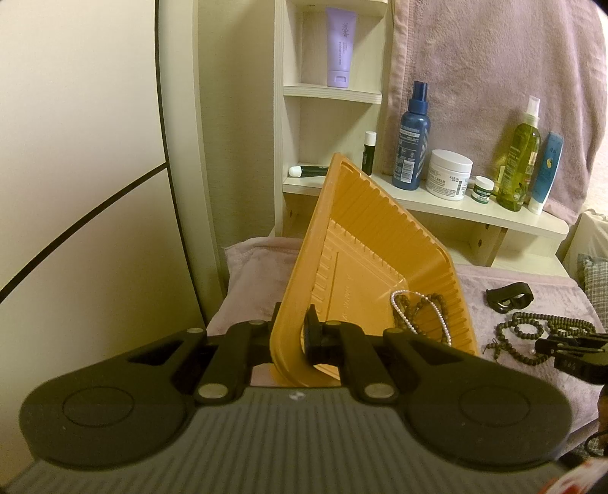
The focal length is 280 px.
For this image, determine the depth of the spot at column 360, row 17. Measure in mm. 299 millimetres
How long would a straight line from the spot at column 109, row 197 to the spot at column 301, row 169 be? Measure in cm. 27.4 centimetres
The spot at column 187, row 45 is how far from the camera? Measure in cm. 32.9 centimetres
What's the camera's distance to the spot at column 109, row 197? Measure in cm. 32.3 centimetres
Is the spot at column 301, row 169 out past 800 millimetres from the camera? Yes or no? No
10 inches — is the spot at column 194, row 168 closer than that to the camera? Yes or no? No
